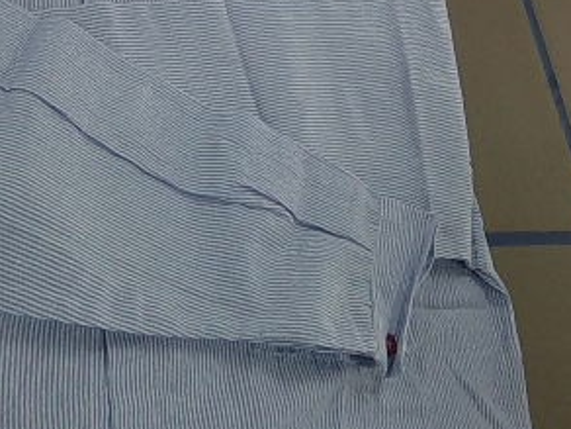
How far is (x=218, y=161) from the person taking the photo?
1.718 ft

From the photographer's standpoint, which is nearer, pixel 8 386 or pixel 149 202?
pixel 8 386

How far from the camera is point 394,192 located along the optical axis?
1.930 feet

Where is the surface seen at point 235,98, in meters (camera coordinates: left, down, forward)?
(0.030, -0.070, 0.553)

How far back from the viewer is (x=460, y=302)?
0.587 m

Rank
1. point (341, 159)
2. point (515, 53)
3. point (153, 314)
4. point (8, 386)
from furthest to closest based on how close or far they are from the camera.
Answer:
point (515, 53) → point (341, 159) → point (153, 314) → point (8, 386)

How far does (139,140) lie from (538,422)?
1.015ft

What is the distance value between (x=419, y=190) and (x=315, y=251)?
105 millimetres

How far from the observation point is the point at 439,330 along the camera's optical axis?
56.9 centimetres

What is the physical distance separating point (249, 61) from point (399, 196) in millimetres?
130

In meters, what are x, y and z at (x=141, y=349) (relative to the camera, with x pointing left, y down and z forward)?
(0.073, 0.069, 0.461)

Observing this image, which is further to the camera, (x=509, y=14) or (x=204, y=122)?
(x=509, y=14)

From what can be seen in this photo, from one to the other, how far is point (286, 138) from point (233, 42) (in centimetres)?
7.1

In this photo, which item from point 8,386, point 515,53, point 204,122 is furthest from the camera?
point 515,53

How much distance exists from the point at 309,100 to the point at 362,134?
1.67 inches

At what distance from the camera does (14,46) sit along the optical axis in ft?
1.588

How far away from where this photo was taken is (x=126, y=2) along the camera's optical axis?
0.537m

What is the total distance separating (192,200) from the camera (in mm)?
506

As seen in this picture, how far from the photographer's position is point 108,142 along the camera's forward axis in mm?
492

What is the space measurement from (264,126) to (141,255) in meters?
0.123

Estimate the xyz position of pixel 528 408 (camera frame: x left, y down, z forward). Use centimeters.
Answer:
(-15.5, 12.4, 58.7)

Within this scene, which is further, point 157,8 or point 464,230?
point 464,230

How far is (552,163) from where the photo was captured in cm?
69.4
